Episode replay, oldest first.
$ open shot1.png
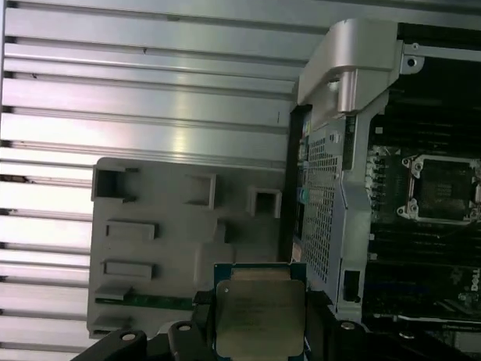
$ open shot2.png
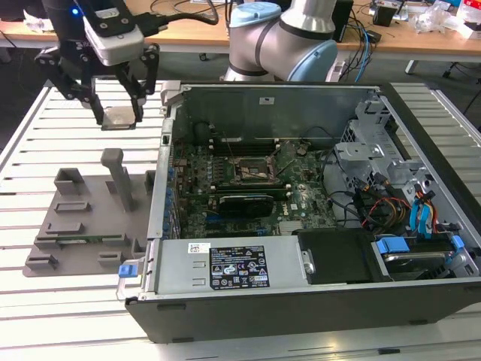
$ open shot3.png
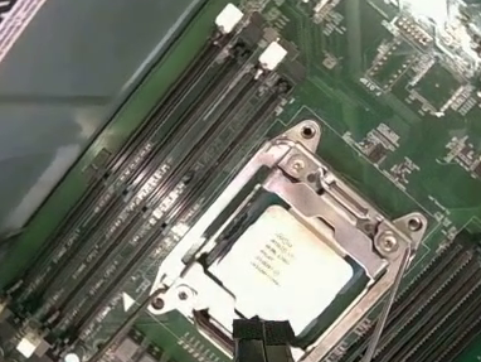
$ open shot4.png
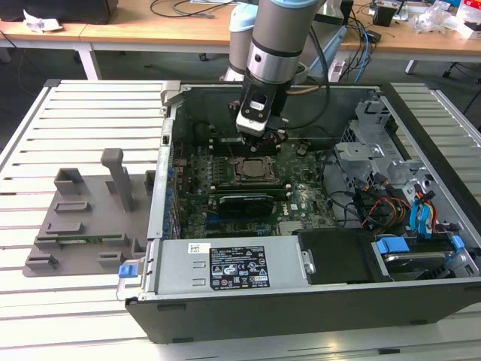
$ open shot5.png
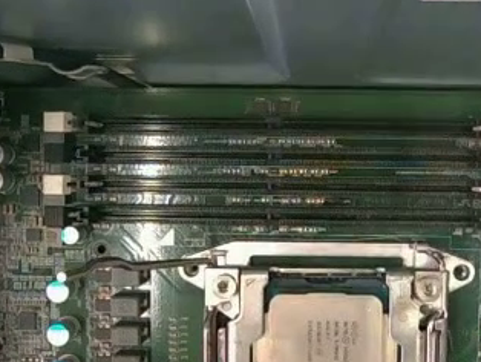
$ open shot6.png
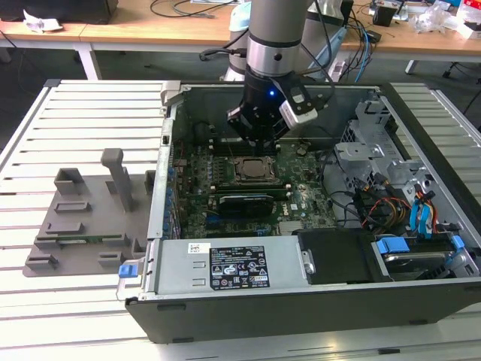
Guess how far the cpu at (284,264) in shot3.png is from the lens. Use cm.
Roughly 20.0 centimeters
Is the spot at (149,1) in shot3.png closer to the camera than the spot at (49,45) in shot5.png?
Yep
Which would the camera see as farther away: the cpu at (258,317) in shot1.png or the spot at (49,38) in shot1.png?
The spot at (49,38) in shot1.png
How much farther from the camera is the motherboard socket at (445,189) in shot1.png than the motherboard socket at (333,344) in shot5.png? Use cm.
13.9 centimeters
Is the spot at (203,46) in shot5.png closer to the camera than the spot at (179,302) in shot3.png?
Yep
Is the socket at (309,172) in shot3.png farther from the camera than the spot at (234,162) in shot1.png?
Nope
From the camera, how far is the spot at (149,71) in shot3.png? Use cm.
Roughly 20.0 centimeters
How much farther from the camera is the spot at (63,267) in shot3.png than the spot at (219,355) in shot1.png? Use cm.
7.2 centimeters
